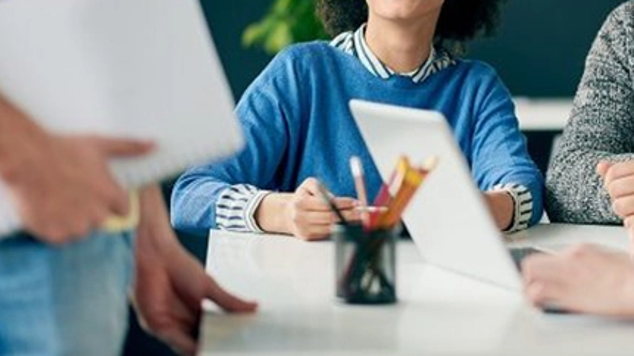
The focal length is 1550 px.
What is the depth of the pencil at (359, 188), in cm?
196.4
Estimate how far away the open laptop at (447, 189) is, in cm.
188.7
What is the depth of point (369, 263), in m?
1.799
